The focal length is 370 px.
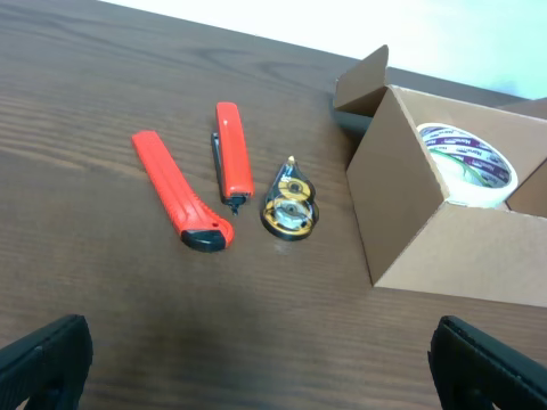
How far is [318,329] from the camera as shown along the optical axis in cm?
25.2

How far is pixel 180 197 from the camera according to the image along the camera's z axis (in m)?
0.280

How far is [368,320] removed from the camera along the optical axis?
26.6 cm

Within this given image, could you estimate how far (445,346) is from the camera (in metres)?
0.091

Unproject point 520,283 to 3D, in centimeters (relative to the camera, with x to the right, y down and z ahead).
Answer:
(18.8, 6.0, 28.8)

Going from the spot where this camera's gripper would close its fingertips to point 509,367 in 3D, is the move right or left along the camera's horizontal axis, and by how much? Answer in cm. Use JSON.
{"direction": "right", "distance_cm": 4.8}

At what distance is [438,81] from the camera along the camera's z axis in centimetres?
62.0

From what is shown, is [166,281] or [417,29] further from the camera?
[417,29]

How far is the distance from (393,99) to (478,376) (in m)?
0.263

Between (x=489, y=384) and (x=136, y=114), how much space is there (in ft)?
1.183

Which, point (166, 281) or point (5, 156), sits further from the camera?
point (5, 156)

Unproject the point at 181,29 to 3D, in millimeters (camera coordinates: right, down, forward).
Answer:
(-130, -249, 517)

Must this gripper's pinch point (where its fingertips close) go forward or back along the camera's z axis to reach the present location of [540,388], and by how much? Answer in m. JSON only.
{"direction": "back", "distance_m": 0.033}

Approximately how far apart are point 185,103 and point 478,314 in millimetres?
338

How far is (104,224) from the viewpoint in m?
0.264

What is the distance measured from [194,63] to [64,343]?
43.5cm

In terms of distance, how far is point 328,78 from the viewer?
524 mm

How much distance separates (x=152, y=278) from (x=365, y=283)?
0.521 ft

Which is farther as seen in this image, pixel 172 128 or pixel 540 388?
pixel 172 128

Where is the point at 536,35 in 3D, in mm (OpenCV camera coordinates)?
(407, -263, 587)

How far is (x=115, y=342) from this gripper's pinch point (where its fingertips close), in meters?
0.153

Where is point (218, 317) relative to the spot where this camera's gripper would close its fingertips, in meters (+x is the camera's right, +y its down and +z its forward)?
(-0.031, 0.039, 0.144)

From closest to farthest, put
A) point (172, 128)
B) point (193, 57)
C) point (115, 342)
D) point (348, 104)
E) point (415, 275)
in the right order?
point (115, 342) → point (415, 275) → point (172, 128) → point (348, 104) → point (193, 57)

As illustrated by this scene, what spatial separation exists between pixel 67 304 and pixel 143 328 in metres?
0.048

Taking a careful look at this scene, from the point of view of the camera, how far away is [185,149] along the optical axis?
13.50 inches

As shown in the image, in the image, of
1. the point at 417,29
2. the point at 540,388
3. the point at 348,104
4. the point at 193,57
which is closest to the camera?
the point at 540,388

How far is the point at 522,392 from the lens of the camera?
0.214ft
